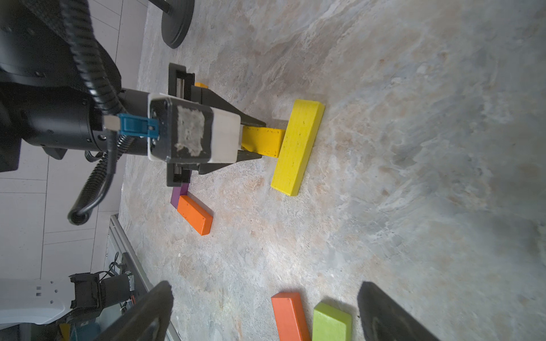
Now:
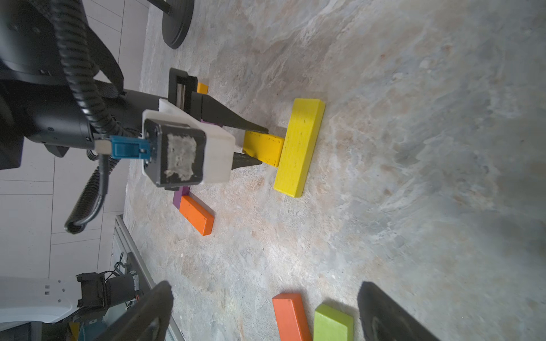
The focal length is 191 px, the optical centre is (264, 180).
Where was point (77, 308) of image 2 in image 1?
[70, 309]
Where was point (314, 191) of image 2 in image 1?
[313, 192]
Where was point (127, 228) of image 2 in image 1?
[122, 228]
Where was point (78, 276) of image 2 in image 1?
[71, 277]
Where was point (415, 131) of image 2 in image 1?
[413, 134]
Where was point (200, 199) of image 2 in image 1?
[199, 199]
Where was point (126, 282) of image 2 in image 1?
[121, 283]
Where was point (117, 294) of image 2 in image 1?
[112, 295]
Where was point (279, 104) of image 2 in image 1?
[279, 105]
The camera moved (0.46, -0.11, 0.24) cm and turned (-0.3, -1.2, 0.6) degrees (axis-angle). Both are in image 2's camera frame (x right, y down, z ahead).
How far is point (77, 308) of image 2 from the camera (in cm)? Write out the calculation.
Match in image 1: (70, 309)
Lens distortion: small, but non-square pixels can throw off triangulation
Depth by eye ≈ 41.2 cm
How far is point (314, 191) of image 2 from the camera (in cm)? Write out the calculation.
Match in image 1: (313, 192)
Lens distortion: small
Corrected for the turn = (313, 192) rotated by (0.3, 1.2, -0.6) degrees = (317, 191)
Shift in x = 317 - 314 = 3 px, too small to triangulate
Depth by eye ≈ 19.7 cm
